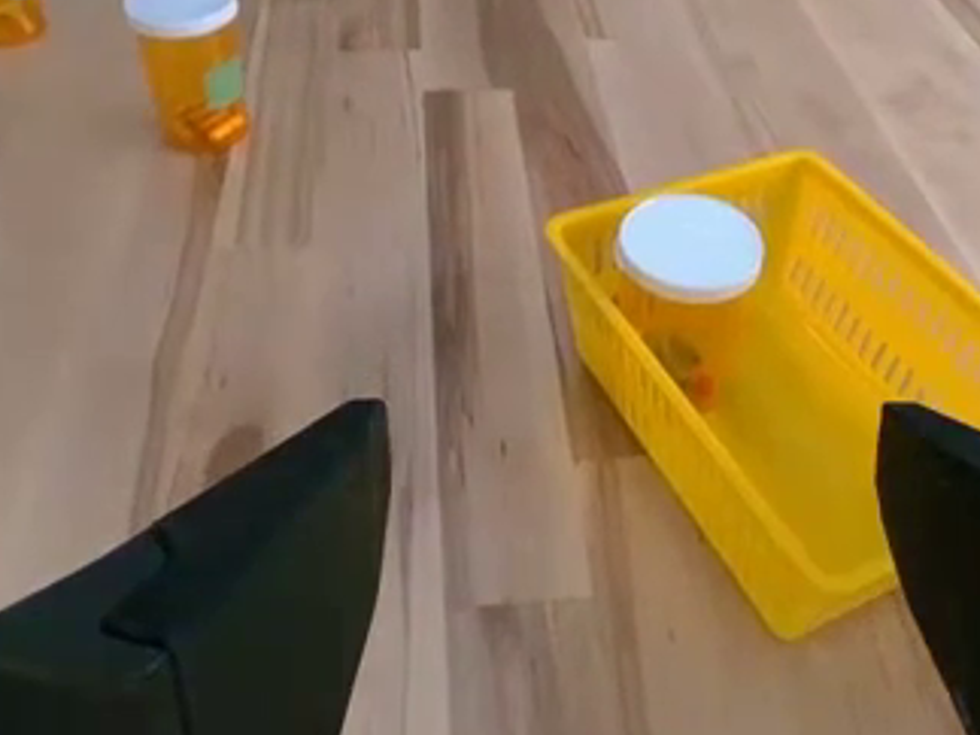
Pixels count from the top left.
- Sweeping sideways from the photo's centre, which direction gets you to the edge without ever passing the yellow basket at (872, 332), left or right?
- left
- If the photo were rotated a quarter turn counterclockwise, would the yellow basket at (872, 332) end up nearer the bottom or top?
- top
